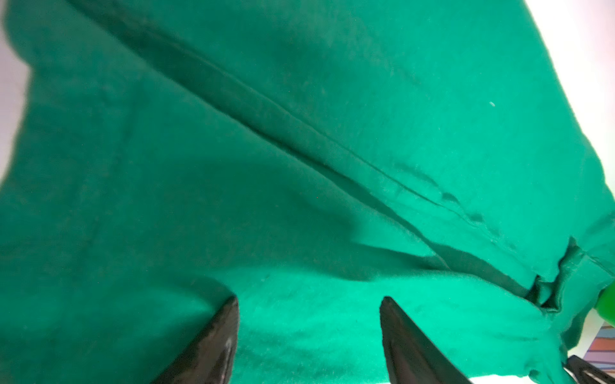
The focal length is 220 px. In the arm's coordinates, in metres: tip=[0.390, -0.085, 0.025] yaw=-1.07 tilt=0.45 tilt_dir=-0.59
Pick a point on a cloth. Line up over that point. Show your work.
Cloth: pixel (315, 157)
Spot straight below the gripper: (297, 295)
Error right in the picture ≈ 0.010 m
Error up in the picture ≈ 0.062 m
Picture right, in the arm's axes = (cos(yaw), sin(yaw)) = (cos(-1.07), sin(-1.07)) = (0.480, -0.877)
Picture up, in the arm's axes = (-sin(yaw), cos(yaw)) = (0.877, 0.480)
Move = error right * picture right + error up * picture up = 0.010 * (0.480, -0.877) + 0.062 * (0.877, 0.480) = (0.059, 0.021) m
Target = tip + move = (0.390, -0.085) + (0.059, 0.021) = (0.449, -0.064) m
Length of the move = sqrt(0.059^2 + 0.021^2) = 0.063 m
Already lined up (within 0.02 m)? 0.063 >= 0.02, so no
